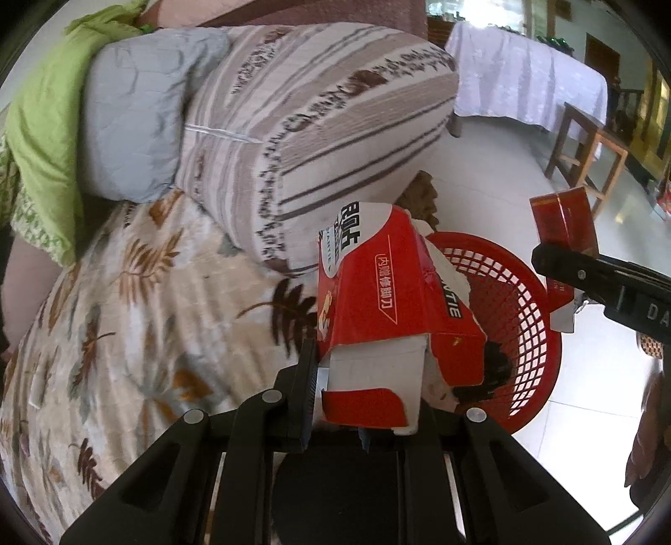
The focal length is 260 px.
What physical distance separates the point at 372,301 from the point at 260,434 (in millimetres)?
52

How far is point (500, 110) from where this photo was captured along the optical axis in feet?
3.29

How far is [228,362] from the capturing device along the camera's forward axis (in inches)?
8.29

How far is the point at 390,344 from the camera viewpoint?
0.07 m

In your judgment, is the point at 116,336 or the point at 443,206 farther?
the point at 443,206

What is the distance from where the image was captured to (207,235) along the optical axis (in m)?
0.31

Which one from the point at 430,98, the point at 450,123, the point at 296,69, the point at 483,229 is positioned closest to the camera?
the point at 430,98

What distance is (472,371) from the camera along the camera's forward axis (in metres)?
0.06

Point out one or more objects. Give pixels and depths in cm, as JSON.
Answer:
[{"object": "leaf-printed bedspread", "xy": [126, 315], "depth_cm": 25.2}, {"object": "crushed red-and-white cardboard box", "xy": [386, 289], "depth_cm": 8.0}]

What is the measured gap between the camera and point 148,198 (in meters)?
0.42

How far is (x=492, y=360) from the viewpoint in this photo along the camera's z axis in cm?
22.8

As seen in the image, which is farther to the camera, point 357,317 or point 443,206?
point 443,206

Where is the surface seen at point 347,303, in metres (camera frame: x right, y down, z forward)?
(0.004, 0.008, 0.085)

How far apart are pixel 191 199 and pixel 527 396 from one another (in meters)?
0.54

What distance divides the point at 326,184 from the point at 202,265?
18.8 cm

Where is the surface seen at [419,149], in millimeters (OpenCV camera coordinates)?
(81, -125, 215)

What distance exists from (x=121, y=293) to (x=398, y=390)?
38.8 centimetres

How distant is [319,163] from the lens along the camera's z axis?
0.17 metres
